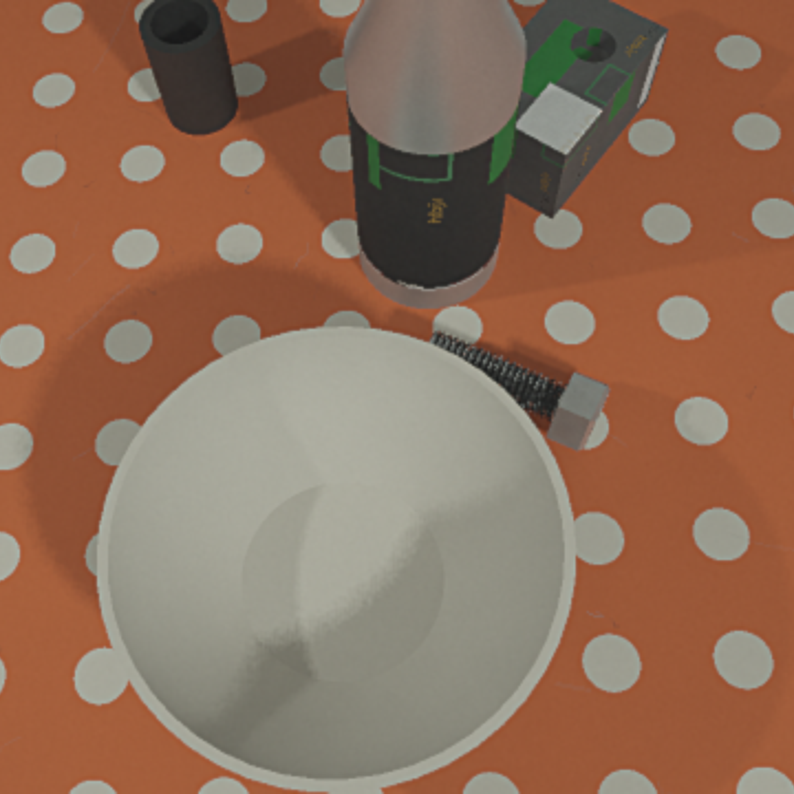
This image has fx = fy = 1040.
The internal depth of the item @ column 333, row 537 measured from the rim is 4.8cm.
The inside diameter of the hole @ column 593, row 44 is 1.8cm.
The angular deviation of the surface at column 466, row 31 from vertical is 25 deg.
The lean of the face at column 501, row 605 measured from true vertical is 38 deg.
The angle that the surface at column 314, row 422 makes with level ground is 51 deg.
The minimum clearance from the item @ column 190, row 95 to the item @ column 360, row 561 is 13.4cm.
